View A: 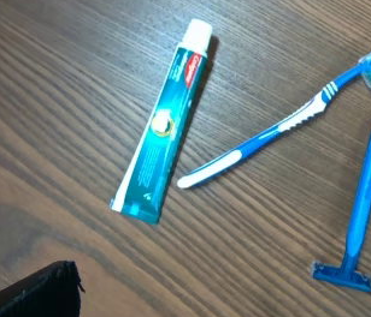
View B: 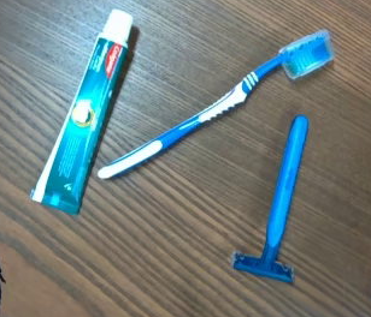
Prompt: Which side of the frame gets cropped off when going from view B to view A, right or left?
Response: right

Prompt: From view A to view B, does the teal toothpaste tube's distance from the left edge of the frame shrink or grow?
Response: shrink

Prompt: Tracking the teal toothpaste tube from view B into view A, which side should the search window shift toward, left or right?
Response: right

